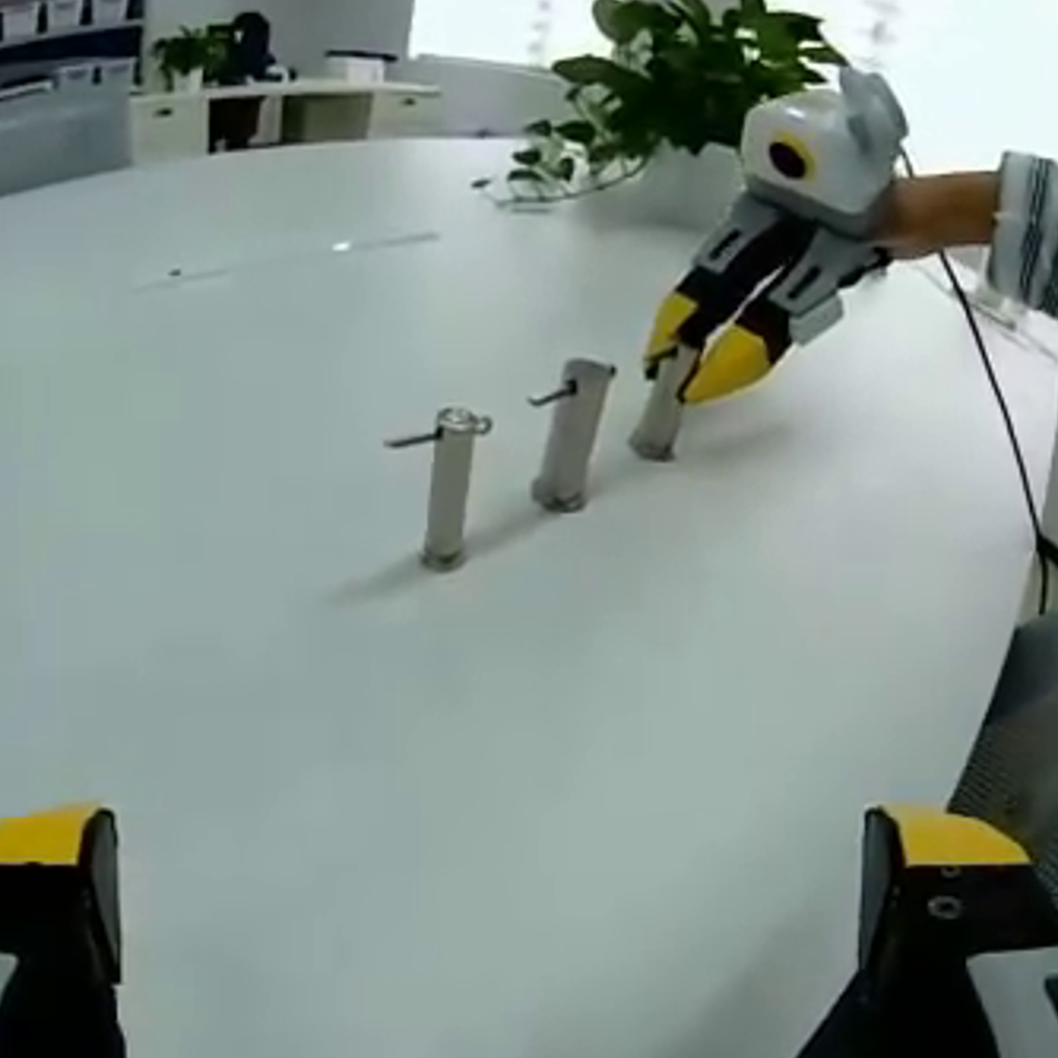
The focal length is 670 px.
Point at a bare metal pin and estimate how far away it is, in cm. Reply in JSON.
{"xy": [657, 432], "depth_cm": 33.5}
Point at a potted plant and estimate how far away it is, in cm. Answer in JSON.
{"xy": [692, 68], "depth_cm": 63.4}
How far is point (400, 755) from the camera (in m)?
0.20
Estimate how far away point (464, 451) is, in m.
0.23
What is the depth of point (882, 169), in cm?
25.4
